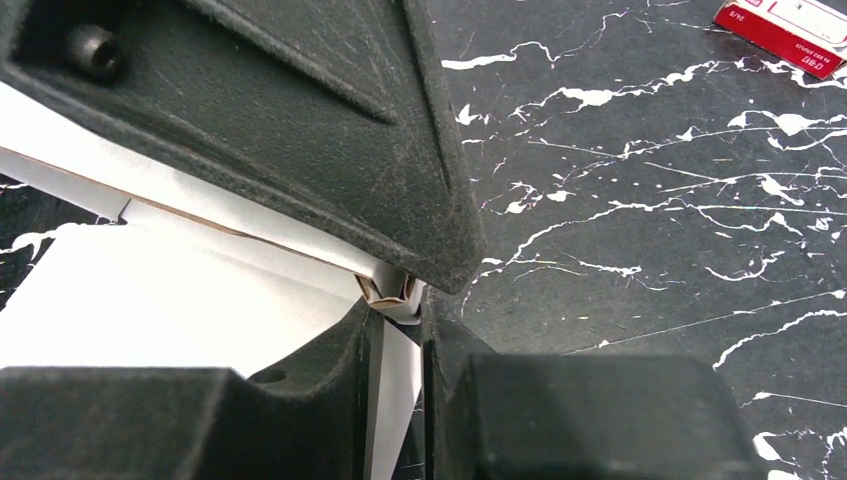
> In 3D, how far are the fingertips from the box at 795,27 (cm)? Answer in a sentence.
The box at 795,27 is located 27.3 cm from the end effector's fingertips.
